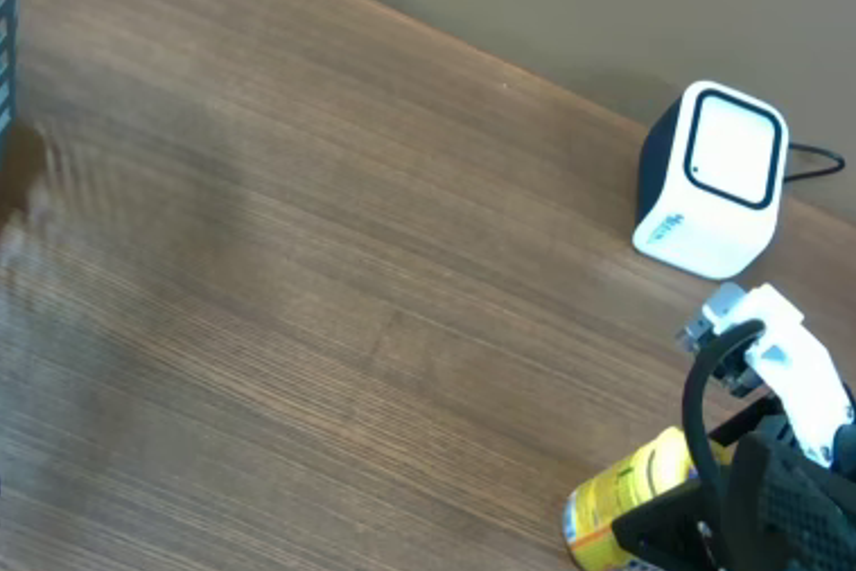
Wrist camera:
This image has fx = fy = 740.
**State whether the can appears left or right of the gripper.
A: left B: right**
B

**Range to the can?
A: 0.166 m B: 0.353 m**
B

